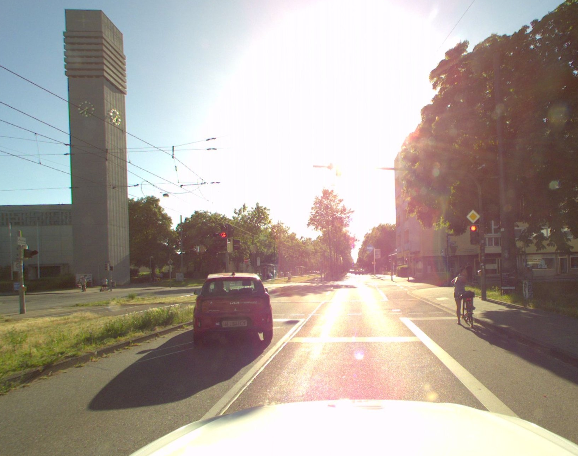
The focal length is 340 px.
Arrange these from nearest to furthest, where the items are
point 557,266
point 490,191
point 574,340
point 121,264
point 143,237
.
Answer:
point 574,340 → point 490,191 → point 557,266 → point 121,264 → point 143,237

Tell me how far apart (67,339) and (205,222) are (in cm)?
7058

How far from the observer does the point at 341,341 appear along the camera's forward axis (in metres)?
6.96

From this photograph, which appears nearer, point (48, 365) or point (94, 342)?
point (48, 365)

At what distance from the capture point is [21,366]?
17.3 feet

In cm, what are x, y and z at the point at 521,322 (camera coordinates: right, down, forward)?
(576, 226, 738)

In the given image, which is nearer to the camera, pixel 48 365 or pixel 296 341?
pixel 48 365

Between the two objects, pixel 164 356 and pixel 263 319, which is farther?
pixel 263 319

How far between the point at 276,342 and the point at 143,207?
7053 centimetres

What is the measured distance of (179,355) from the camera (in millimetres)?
6479

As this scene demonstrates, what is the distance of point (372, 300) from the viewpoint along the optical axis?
15853mm

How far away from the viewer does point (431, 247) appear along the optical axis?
137 feet

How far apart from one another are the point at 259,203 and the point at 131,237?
2868cm

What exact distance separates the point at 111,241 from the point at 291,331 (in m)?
54.5

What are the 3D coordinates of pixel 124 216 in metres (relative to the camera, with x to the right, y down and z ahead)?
(-24.99, -1.41, 60.20)

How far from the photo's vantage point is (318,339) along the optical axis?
7375mm

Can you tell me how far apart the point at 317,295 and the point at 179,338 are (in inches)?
539

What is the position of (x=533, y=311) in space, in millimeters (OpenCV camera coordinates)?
(7070, 2344, 8604)

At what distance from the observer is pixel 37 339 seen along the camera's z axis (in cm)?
800

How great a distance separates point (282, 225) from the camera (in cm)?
6913

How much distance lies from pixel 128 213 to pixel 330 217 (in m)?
40.2

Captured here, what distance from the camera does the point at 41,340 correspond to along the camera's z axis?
8020mm

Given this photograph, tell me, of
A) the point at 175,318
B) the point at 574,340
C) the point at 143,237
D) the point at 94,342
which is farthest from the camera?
the point at 143,237
